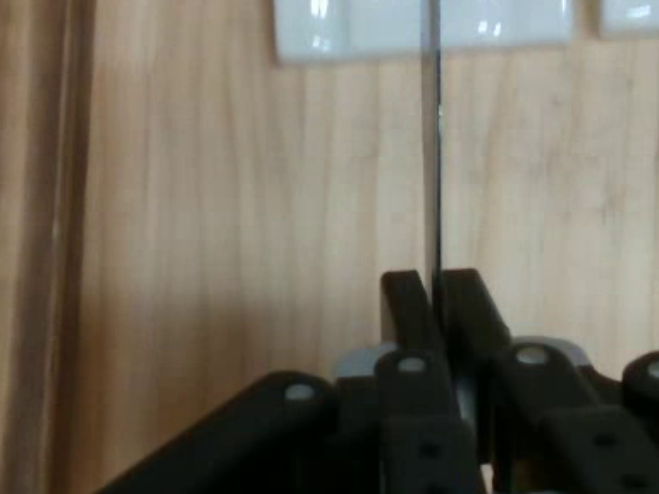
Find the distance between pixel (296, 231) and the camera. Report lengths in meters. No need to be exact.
0.39m.
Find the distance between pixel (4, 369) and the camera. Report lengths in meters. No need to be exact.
0.29m.
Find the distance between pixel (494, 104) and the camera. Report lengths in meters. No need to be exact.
0.37m.
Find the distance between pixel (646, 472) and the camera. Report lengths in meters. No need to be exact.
0.11m.
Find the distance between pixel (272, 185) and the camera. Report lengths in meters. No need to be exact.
0.39m.
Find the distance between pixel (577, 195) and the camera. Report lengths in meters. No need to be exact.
0.37m.
